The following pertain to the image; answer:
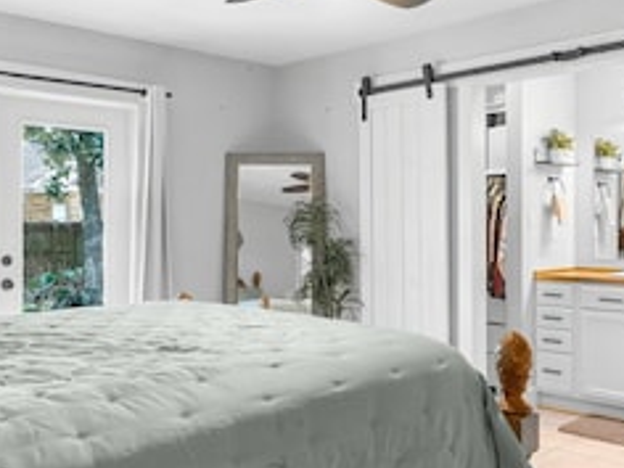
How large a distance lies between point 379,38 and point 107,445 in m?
3.82

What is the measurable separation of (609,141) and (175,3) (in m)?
3.41

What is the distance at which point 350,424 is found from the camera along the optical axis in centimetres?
171

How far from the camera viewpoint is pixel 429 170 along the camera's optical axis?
4536 millimetres

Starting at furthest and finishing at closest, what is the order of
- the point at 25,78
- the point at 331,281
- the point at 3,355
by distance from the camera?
the point at 331,281, the point at 25,78, the point at 3,355

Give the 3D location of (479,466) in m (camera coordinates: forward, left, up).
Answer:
(2.03, -0.45, -0.62)

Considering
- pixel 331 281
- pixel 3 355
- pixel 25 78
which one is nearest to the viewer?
pixel 3 355

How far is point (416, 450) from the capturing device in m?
1.86

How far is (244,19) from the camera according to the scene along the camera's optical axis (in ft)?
13.7

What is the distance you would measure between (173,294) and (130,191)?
2.31 feet

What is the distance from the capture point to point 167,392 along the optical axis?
1.50 meters

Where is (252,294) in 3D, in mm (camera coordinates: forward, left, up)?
(5144, 419, -418)

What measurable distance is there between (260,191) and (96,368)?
3547 mm

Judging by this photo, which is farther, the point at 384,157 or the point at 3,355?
the point at 384,157

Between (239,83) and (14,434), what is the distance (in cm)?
421

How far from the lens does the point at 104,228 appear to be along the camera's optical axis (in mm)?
4677

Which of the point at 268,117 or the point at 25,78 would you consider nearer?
the point at 25,78

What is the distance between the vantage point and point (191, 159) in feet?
16.2

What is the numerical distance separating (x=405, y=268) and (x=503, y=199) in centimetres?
116

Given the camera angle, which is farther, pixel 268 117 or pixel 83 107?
pixel 268 117

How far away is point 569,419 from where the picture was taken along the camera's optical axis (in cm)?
486

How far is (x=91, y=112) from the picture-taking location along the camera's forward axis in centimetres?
456

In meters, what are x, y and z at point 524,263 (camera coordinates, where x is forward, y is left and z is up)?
(5.13, -1.43, -0.20)
